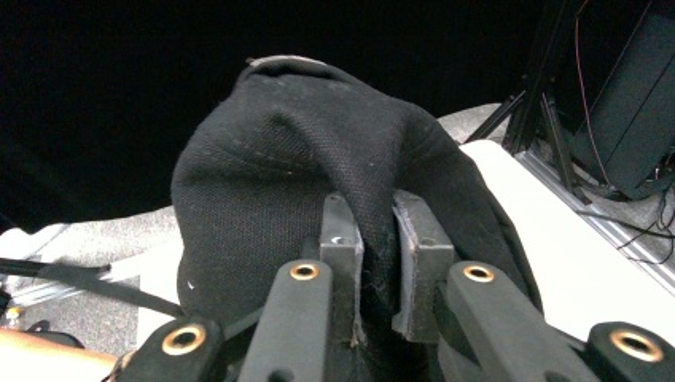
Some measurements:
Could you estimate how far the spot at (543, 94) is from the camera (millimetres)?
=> 1264 millimetres or so.
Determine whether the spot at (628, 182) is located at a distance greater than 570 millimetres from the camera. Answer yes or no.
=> yes
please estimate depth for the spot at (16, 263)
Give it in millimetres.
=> 1180 millimetres, roughly.
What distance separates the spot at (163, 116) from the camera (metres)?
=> Depth: 1.011 metres.
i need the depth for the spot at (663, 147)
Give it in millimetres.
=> Roughly 1056 millimetres from the viewpoint.
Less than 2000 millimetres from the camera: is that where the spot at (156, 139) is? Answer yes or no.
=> yes
